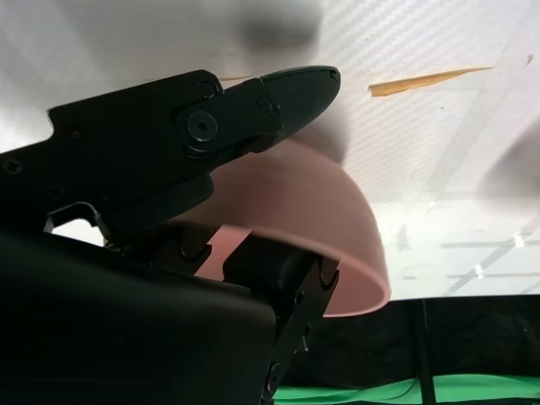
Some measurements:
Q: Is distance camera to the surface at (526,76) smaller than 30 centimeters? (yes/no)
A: yes
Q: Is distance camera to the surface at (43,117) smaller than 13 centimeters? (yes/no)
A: no
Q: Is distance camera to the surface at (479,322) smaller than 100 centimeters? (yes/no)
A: yes
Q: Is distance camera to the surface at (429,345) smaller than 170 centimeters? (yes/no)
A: yes
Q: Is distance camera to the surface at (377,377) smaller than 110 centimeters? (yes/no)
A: yes
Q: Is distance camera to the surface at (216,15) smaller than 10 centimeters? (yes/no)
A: no
